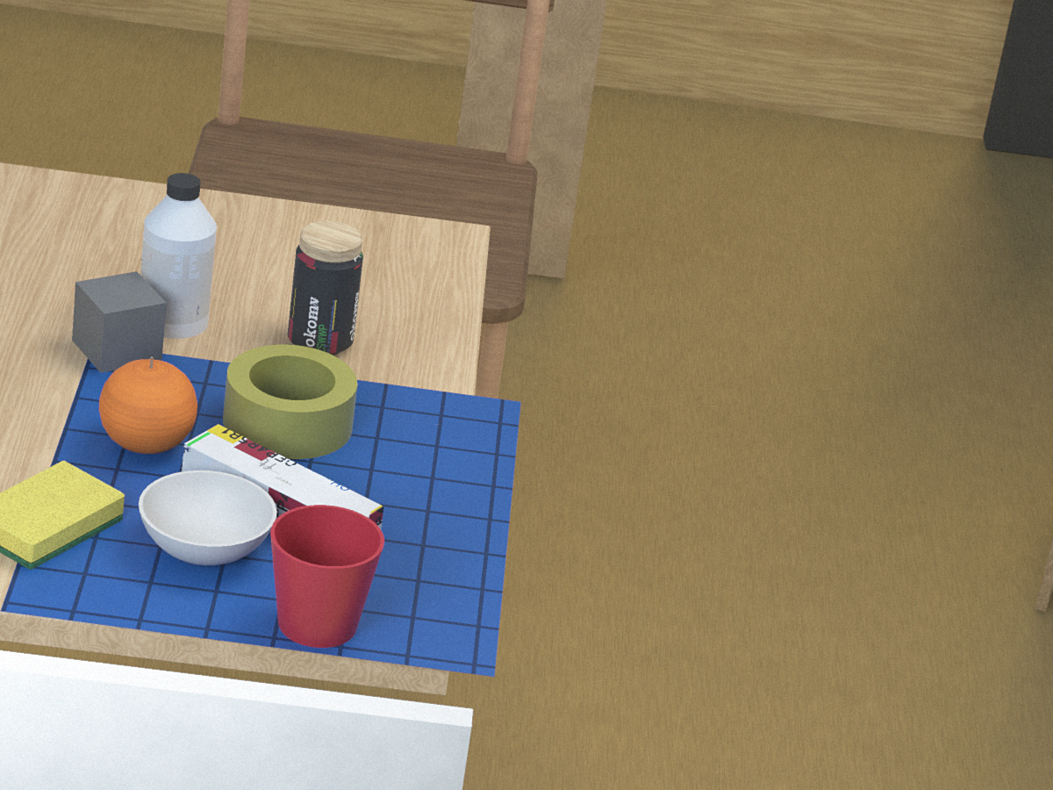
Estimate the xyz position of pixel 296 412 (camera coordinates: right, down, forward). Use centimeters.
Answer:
(-19.8, 1.5, 263.6)

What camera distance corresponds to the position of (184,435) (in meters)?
2.623

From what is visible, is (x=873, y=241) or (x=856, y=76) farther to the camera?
(x=856, y=76)

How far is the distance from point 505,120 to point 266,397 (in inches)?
78.21

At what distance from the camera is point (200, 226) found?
109.04 inches

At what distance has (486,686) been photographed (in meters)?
3.789

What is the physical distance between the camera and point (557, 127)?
4.588 metres

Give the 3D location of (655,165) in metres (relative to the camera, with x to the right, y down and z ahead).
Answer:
(0.216, -0.382, 5.107)

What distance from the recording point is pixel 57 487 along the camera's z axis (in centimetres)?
252.7

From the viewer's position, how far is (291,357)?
2718mm

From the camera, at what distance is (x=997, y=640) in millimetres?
4022

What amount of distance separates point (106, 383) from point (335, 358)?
8.54 inches

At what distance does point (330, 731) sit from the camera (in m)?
2.035

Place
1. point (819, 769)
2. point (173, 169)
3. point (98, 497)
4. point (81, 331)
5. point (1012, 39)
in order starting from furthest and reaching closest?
point (1012, 39), point (173, 169), point (819, 769), point (81, 331), point (98, 497)

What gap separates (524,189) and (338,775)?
6.450 feet

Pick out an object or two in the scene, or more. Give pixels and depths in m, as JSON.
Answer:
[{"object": "jar", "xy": [325, 287], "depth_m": 2.776}, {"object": "sponge", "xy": [55, 513], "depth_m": 2.493}]

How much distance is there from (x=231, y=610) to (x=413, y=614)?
14.8 centimetres
